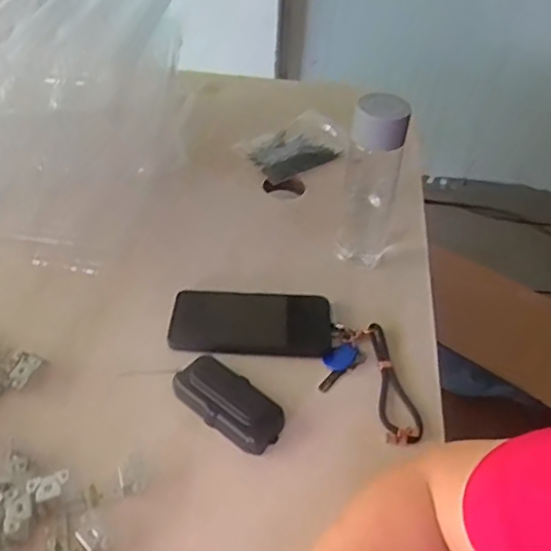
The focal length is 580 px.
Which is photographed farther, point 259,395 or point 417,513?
point 259,395

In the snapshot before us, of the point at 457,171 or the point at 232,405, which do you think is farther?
the point at 457,171

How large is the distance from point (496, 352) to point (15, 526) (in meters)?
1.125

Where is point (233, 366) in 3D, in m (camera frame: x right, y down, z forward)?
(-0.041, 0.088, 0.566)

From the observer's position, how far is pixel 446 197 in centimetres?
234.8

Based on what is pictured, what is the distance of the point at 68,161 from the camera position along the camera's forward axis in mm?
549

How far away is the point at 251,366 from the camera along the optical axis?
22.48 inches

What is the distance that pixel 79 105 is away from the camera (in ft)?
1.795

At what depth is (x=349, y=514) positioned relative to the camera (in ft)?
1.328

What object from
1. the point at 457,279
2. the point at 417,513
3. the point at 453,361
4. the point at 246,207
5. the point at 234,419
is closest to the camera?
the point at 417,513

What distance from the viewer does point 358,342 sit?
23.75 inches

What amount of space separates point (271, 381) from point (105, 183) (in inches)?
10.01

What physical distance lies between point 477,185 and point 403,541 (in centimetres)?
211.6

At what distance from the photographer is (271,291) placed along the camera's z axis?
642 millimetres

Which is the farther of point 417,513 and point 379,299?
point 379,299

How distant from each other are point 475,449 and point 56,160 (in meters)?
0.443

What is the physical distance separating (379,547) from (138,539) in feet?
0.597

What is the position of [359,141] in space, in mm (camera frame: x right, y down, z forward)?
(85, -136, 581)

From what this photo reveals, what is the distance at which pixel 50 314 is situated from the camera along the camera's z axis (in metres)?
0.589

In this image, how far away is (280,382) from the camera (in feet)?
1.849

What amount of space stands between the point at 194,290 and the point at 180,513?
0.808 feet

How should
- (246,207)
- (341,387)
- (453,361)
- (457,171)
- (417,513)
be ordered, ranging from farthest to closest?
(457,171) → (453,361) → (246,207) → (341,387) → (417,513)

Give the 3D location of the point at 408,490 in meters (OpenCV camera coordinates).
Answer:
(0.091, 0.148, 0.407)
